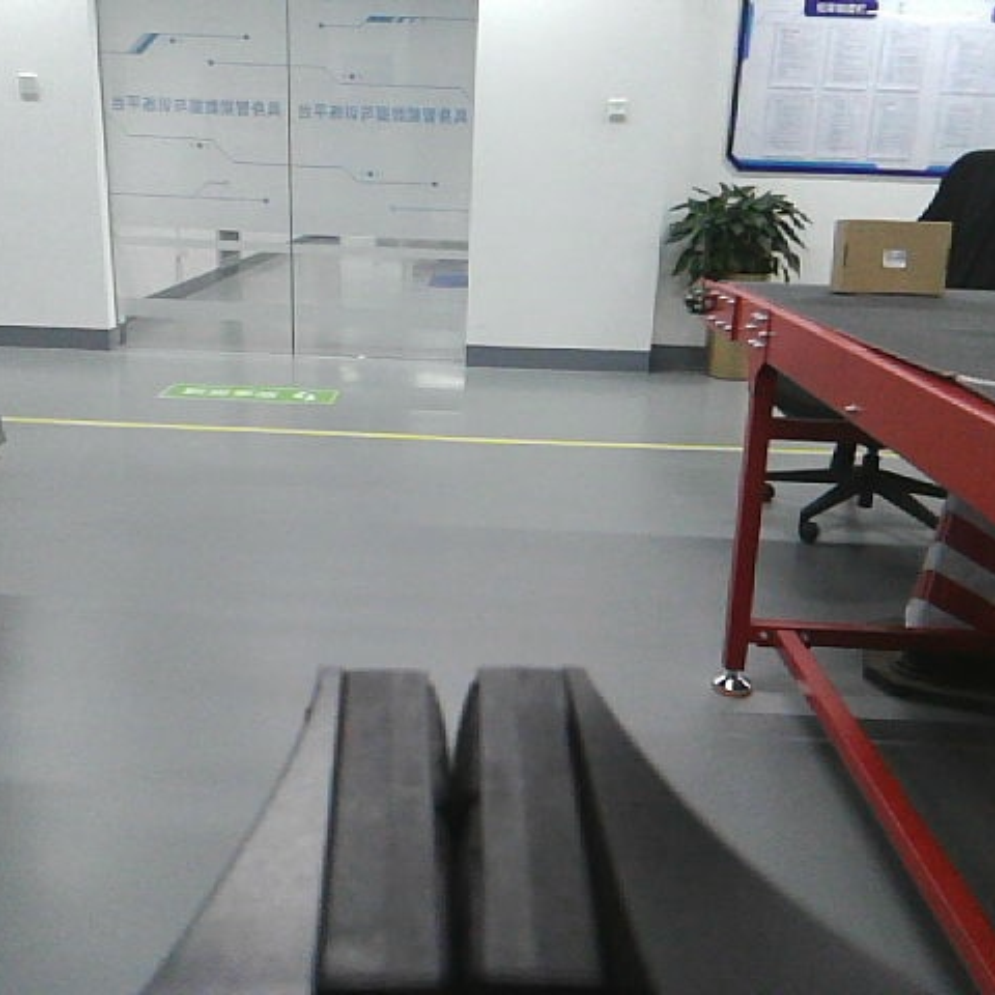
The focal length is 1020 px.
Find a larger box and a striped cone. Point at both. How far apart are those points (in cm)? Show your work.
Larger box: pixel (882, 258), depth ≈ 213.4 cm
Striped cone: pixel (971, 581), depth ≈ 203.7 cm
Offset in the image plane ≈ 67.7 cm
Depth offset = 213.4 - 203.7 = 9.7 cm
Distance = √(offset in the image plane² + depth offset²) = √(67.7² + 9.7²) = 68.4 cm
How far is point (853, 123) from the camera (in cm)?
511.0
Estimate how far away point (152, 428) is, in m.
3.853
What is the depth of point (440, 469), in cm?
348.2
